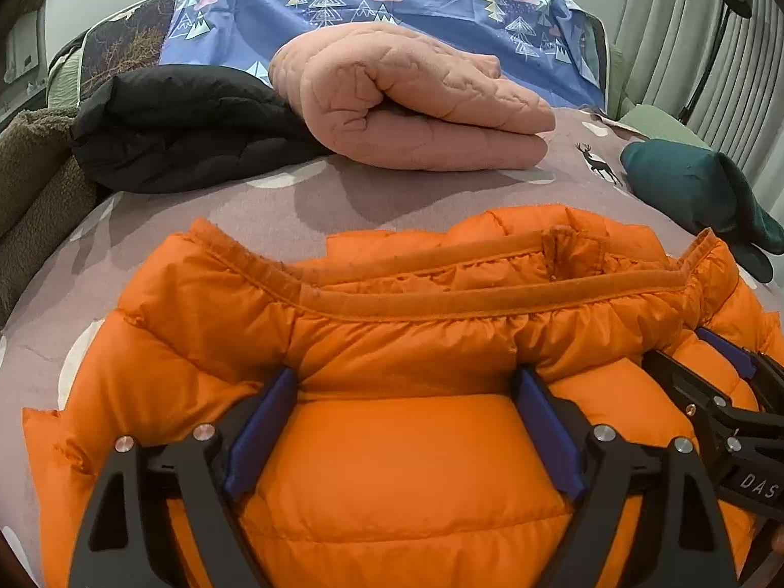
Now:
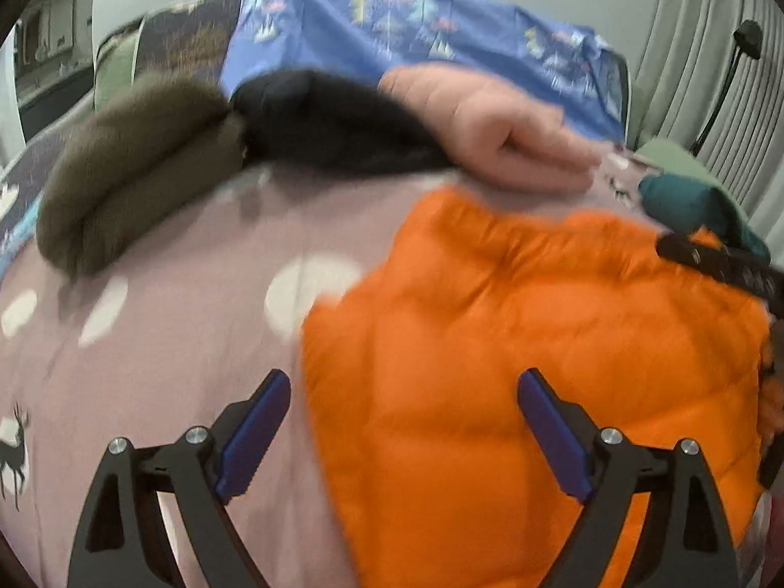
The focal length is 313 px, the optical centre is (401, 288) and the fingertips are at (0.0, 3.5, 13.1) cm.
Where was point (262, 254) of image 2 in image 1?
[71, 317]
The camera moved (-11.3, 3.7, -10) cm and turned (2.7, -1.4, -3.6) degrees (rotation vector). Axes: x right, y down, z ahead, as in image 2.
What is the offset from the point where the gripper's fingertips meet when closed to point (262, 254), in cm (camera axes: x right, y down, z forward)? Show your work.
Match in image 1: (71, 317)
Lens distortion: too large to triangulate
Depth by eye ~ 21.9 cm
Right of the camera ~ -10.5 cm
Down from the camera ~ -2.5 cm
Offset = (right, down, depth) - fingertips = (-10.5, -2.5, 21.9) - (0.0, 3.5, 13.1) = (-10.5, -6.0, 8.8) cm
Is that point where the fingertips would close? no
